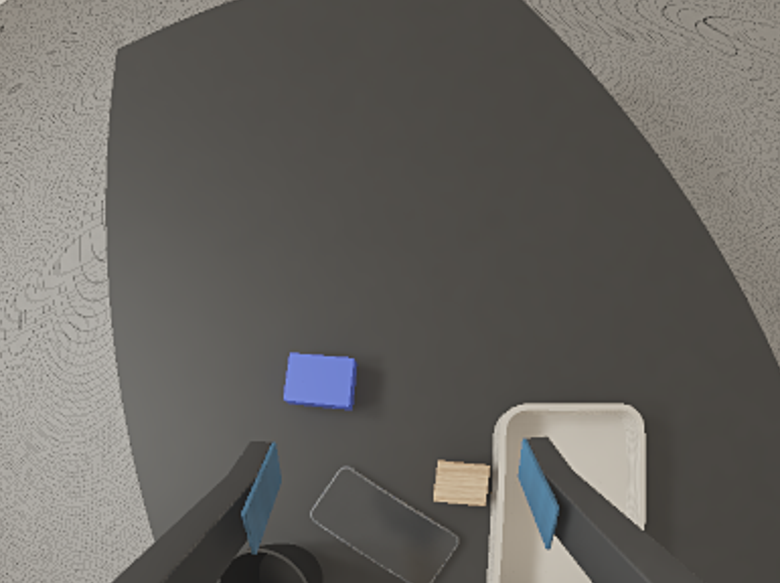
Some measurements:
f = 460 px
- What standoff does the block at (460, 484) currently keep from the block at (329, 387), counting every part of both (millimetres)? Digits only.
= 105
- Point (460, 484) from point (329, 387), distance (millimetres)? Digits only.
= 164
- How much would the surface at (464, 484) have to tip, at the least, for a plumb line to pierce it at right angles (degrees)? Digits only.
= 0
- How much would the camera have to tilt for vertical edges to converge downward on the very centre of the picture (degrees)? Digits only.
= 23
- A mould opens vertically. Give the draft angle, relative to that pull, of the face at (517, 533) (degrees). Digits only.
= 90
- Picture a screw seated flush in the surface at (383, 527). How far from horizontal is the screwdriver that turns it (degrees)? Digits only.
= 90
